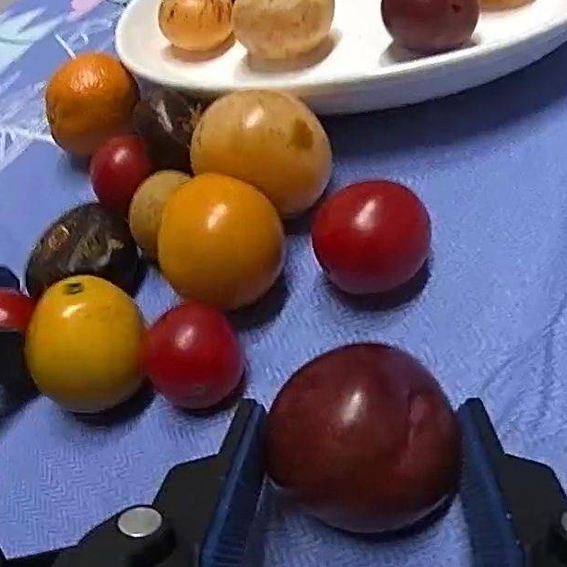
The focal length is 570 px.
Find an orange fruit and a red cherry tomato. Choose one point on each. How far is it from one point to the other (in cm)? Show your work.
Orange fruit: pixel (90, 95), depth ≈ 21.3 cm
Red cherry tomato: pixel (372, 232), depth ≈ 14.7 cm
Gap across the image ≈ 13.4 cm
Depth gap = 21.3 - 14.7 = 6.6 cm
Straight-line distance = √(gap across the image² + depth gap²) = √(13.4² + 6.6²) = 14.9 cm
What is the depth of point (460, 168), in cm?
19.0
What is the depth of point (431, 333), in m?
0.152
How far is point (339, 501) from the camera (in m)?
0.100
